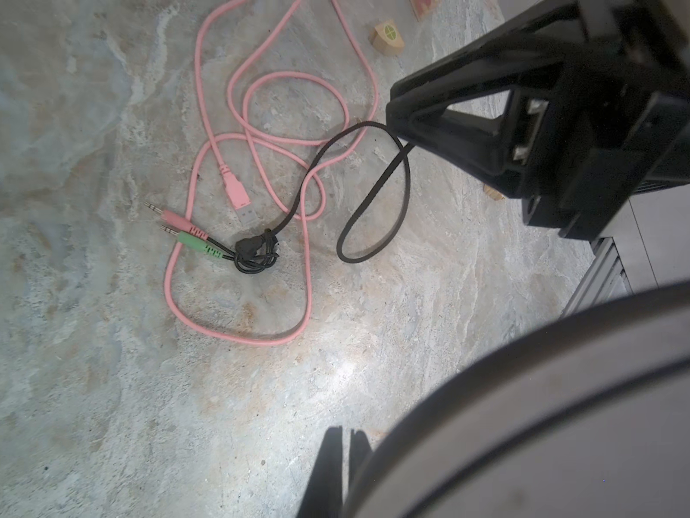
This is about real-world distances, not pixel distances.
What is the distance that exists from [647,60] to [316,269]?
0.24m

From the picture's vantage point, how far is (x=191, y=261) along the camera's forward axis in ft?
0.77

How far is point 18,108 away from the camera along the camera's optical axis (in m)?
0.20

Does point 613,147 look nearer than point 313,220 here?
Yes

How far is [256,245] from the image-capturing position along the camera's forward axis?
24.6 cm

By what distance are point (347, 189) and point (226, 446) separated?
0.814 feet

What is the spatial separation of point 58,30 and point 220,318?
222 millimetres

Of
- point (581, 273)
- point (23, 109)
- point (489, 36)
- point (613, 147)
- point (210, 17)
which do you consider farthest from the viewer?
point (581, 273)

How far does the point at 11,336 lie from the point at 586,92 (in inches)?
13.02

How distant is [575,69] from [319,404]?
10.93 inches

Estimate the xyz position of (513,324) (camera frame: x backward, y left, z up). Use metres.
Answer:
(-0.421, -0.245, -0.091)

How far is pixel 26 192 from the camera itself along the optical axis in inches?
7.59

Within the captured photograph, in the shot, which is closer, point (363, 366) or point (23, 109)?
point (23, 109)

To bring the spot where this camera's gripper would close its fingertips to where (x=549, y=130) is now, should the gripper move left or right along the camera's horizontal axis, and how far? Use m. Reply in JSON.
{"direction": "right", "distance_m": 0.088}

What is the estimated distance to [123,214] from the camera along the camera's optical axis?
0.22m

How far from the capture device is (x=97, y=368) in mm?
200

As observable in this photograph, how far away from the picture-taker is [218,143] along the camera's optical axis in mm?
254

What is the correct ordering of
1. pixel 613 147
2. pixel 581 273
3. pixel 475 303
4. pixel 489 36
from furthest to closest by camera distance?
pixel 581 273, pixel 475 303, pixel 489 36, pixel 613 147

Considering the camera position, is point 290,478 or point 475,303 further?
point 475,303

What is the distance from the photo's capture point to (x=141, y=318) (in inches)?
8.47

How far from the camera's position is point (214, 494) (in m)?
0.23

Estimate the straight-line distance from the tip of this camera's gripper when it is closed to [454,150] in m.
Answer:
0.14

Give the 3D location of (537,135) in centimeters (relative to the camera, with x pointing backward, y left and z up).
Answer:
(-12.9, -8.3, 4.9)

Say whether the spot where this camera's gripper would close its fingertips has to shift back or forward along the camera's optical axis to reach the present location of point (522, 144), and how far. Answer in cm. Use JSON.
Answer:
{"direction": "forward", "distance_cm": 4.9}

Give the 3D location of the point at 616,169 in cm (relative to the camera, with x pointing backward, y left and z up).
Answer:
(-11.0, -10.0, 3.1)

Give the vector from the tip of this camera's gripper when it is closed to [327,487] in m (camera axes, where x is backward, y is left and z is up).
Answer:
(0.023, 0.002, 0.003)

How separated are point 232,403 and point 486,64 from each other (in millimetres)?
270
